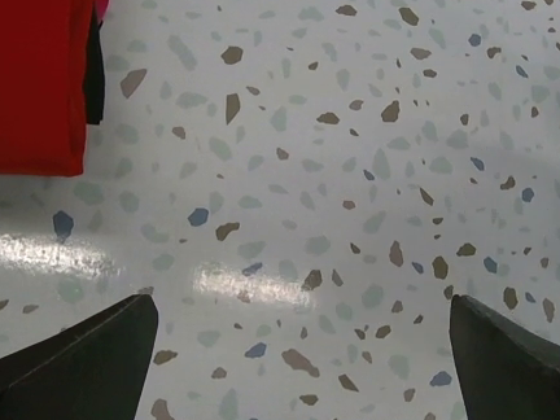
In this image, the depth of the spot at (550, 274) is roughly 43 centimetres.
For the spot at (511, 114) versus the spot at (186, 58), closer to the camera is the spot at (186, 58).
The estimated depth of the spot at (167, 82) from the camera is 39 centimetres.
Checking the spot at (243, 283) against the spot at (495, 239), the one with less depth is the spot at (243, 283).
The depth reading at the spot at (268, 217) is 38 centimetres.
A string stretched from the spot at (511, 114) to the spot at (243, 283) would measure 30 centimetres.
